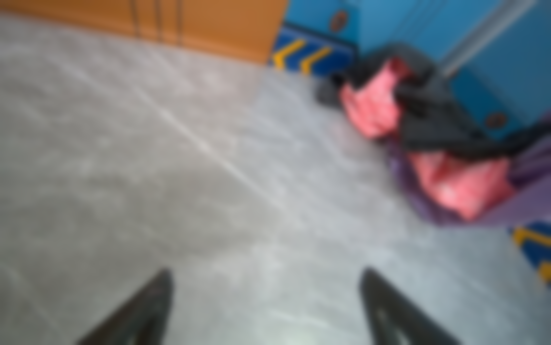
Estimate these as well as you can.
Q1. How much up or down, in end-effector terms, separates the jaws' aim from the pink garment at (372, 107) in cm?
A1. up by 1.2

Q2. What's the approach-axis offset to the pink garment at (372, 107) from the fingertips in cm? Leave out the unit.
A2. 37.3

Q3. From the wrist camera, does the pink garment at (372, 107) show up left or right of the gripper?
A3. right

